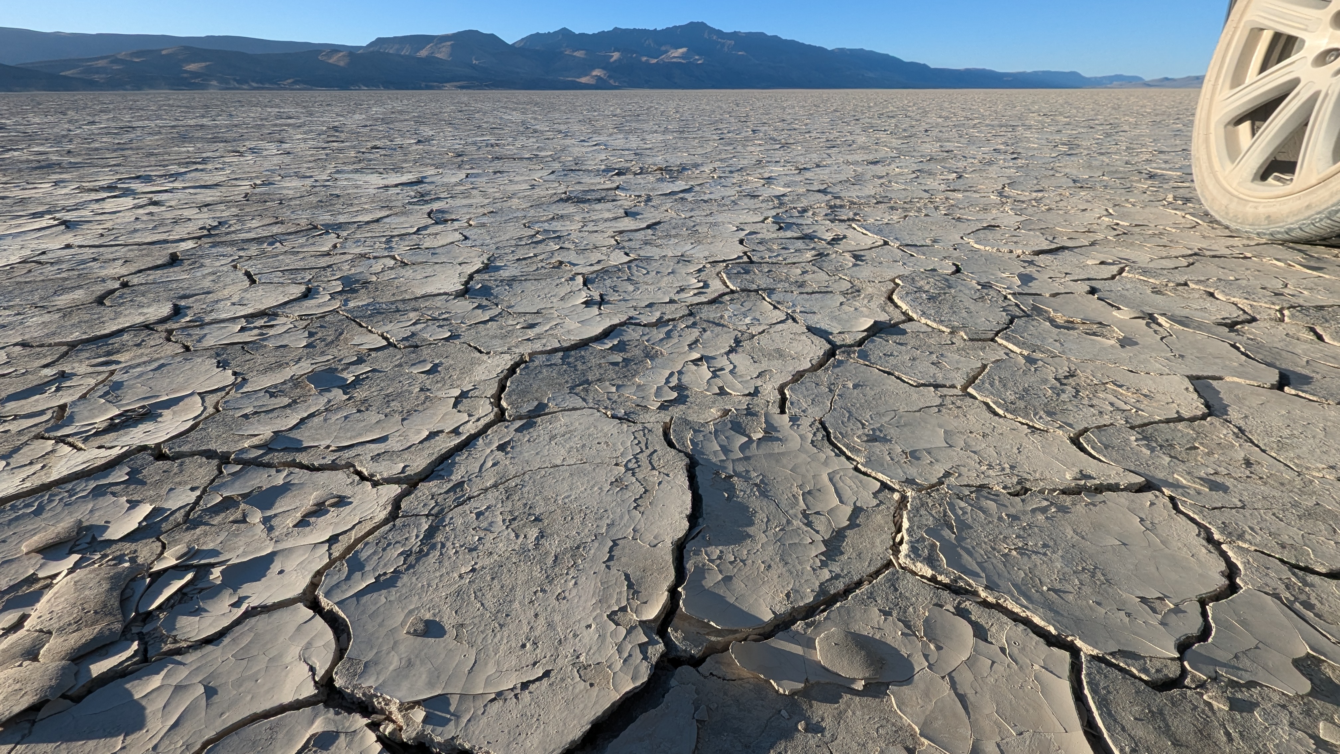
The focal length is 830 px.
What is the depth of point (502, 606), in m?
0.699
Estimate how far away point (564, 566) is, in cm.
73.6
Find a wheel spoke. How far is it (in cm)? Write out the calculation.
Pixel: (1275, 133)
Edge pixels: (1236, 181), (1315, 85)
Apparent span = sqrt((1315 - 1236)^2 + (181 - 85)^2) = 124 px
True span ≈ 20.0 cm
Distance = focal length * true span / apparent span = 830 * 20.0 / 124 = 133.9 cm
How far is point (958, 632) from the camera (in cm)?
68.1
